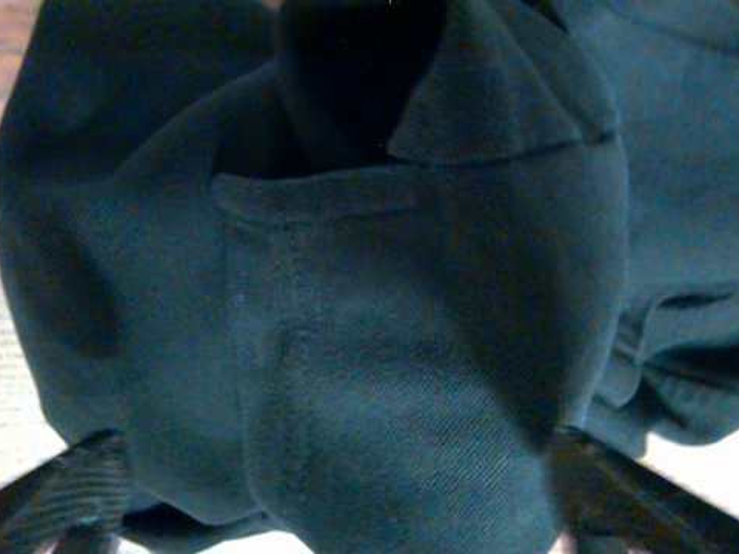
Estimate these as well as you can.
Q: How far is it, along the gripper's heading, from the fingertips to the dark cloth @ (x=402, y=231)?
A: roughly 19 millimeters
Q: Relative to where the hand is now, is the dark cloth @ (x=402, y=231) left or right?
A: right
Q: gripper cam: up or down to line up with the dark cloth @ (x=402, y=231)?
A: up
